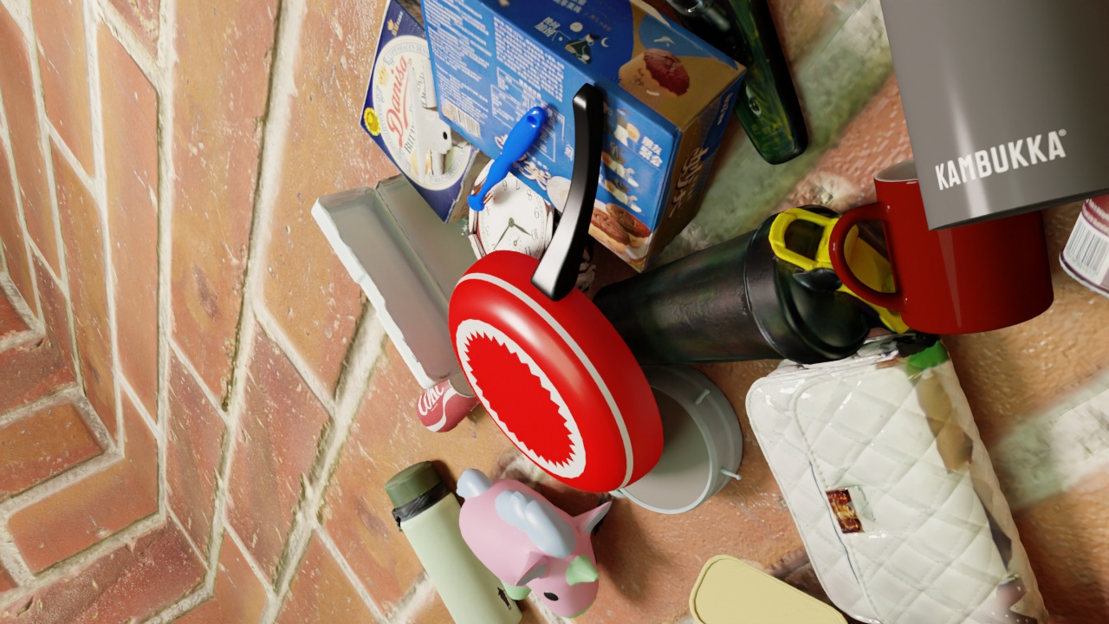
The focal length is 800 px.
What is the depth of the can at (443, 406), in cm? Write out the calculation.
Opposite edges: (419, 420), (471, 389)
True size across the line of sight ≈ 6.6 cm
Size in pixels = √((471 − 419)² + (420 − 389)²) = 61 px
Depth = focal length × true size ÷ size in pixels = 800 × 6.6 ÷ 61 = 86.6 cm
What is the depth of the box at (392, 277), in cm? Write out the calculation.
Opposite edges: (338, 192), (460, 384)
True size across the line of sight ≈ 20.9 cm
Size in pixels = √((460 − 338)² + (384 − 192)²) = 227 px
Depth = focal length × true size ÷ size in pixels = 800 × 20.9 ÷ 227 = 73.7 cm
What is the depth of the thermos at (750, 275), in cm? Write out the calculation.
Opposite edges: (638, 361), (884, 257)
True size across the line of sight ≈ 17.9 cm
Size in pixels = √((884 − 638)² + (361 − 257)²) = 267 px
Depth = focal length × true size ÷ size in pixels = 800 × 17.9 ÷ 267 = 53.6 cm
